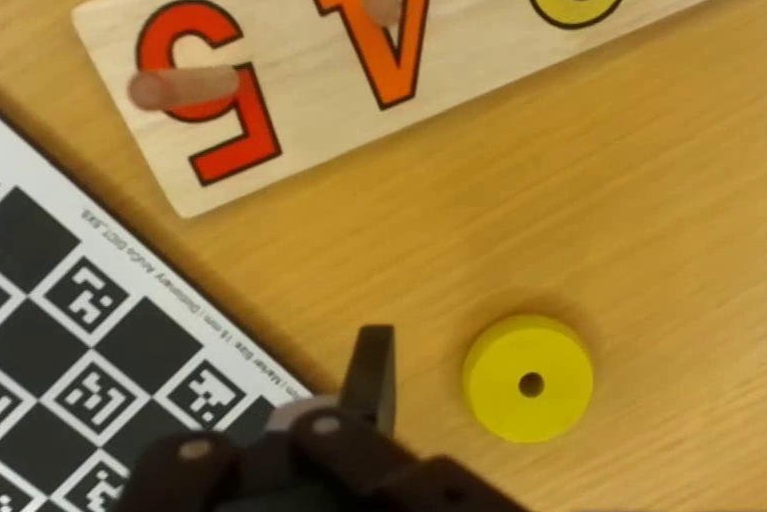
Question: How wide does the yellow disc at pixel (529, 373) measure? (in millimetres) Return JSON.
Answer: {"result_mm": 36}

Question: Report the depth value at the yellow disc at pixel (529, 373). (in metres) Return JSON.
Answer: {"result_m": 0.206}

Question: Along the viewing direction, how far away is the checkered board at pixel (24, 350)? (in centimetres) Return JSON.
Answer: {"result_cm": 18.8}

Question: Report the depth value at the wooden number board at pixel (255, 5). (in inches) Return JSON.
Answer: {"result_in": 6.6}

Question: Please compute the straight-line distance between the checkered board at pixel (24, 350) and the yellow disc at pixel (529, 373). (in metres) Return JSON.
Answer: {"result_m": 0.133}

